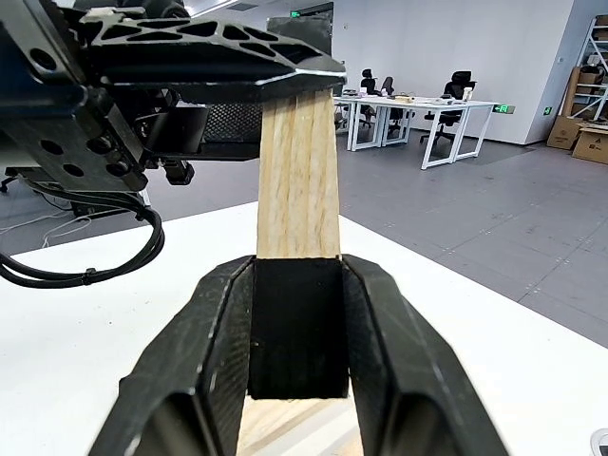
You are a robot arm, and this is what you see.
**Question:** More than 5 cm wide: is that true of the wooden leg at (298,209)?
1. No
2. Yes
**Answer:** 1.

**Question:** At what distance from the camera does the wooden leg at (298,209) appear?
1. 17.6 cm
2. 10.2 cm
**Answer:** 2.

